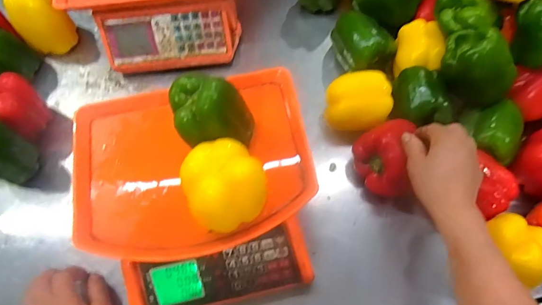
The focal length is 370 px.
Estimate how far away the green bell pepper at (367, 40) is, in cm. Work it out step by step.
Edges: (331, 39), (395, 39)
Real size ≈ 10.8 cm
Size in the image = 395 - 331 = 64 px
Depth = focal length × real size / size in the image = 370 × 10.8 / 64 = 62.4 cm
